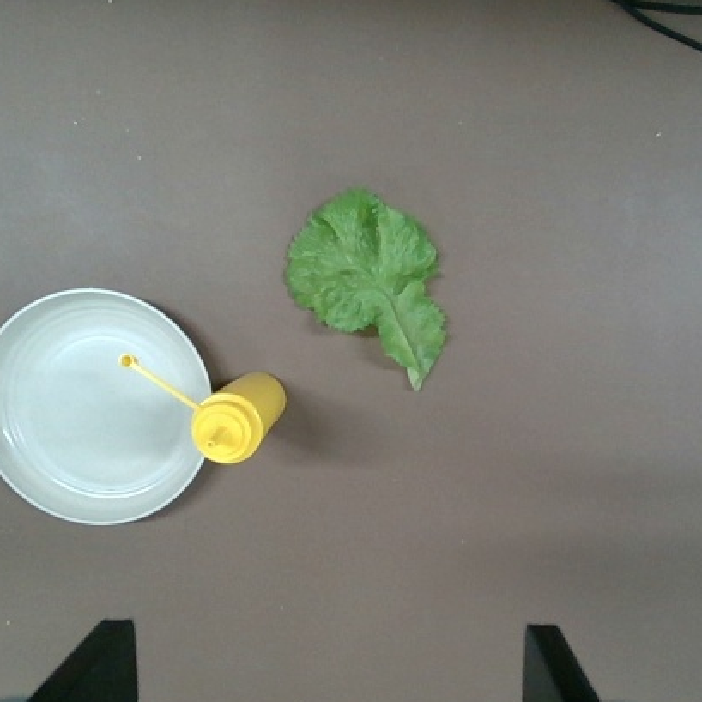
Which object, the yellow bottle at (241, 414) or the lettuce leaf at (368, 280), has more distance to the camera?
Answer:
lettuce leaf
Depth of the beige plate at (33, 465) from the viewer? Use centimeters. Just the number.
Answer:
56.8
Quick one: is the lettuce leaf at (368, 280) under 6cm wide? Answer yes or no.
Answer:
no
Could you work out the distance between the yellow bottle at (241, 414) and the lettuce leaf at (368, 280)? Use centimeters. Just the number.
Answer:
18.2
